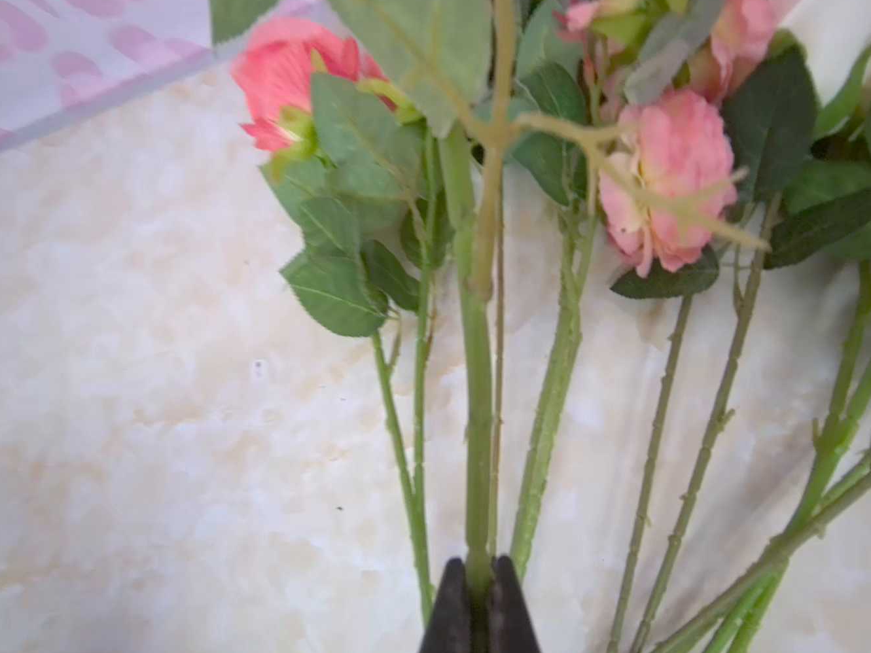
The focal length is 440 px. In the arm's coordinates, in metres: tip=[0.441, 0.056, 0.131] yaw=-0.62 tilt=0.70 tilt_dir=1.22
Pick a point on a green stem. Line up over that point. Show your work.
Green stem: pixel (685, 302)
Going straight down, the gripper lands at: (523, 499)
Gap right in the picture ≈ 0.080 m
Gap up in the picture ≈ 0.084 m
Picture right, in the arm's axes = (cos(yaw), sin(yaw)) = (cos(-0.62), sin(-0.62)) = (0.814, -0.581)
Picture up, in the arm's axes = (-sin(yaw), cos(yaw)) = (0.581, 0.814)
Move = gap right × picture right + gap up × picture up = 0.080 × (0.814, -0.581) + 0.084 × (0.581, 0.814) = (0.114, 0.022) m
Goal = tip + move = (0.441, 0.056) + (0.114, 0.022) = (0.555, 0.078) m
Distance to move = √(0.114² + 0.022²) = 0.116 m
Already lined up (within 0.02 m)? 0.116 ≥ 0.02, so no
